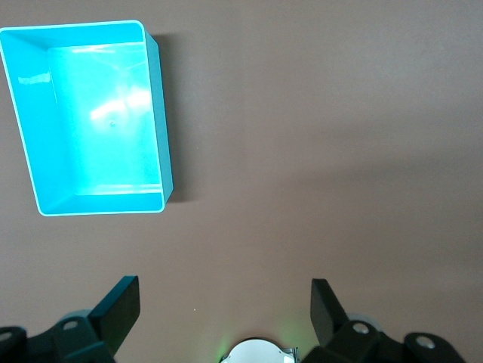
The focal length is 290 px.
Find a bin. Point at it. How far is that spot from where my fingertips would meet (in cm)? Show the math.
Where the fingertips would meet: pixel (225, 295), depth ≈ 16.4 cm
Bin: pixel (90, 113), depth ≈ 60.1 cm
Forward = object depth - fingertip depth = 60.1 - 16.4 = 43.7 cm
Right of the fingertips ≈ -30.6 cm
Down from the fingertips ≈ -20.9 cm
Distance = √(forward² + right² + down²) = √(43.7² + (-30.6)² + (-20.9)²) = 57.3 cm
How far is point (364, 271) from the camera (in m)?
0.671
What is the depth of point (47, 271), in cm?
69.3
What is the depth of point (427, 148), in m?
0.598
